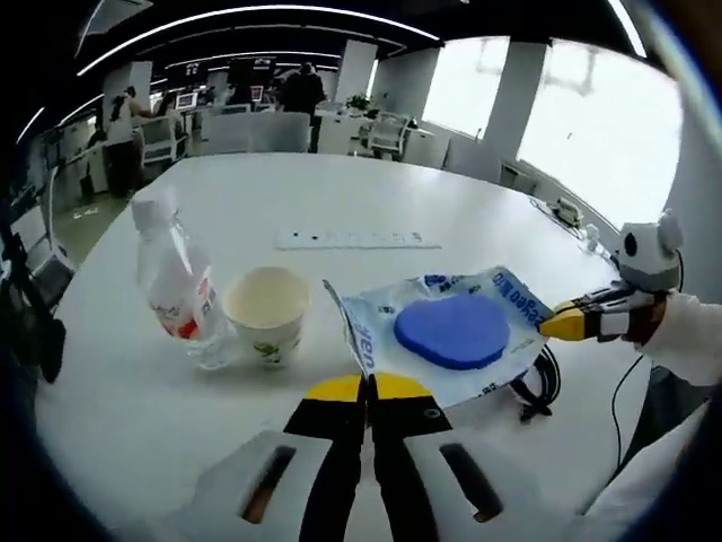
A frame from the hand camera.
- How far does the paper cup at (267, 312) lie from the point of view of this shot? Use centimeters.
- 18 cm
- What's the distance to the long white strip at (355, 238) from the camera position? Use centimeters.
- 41 cm
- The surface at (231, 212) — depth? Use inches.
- 16 in
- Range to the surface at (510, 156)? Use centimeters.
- 219 cm
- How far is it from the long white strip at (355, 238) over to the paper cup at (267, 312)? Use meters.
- 0.25 m
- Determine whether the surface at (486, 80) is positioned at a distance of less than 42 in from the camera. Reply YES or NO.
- NO
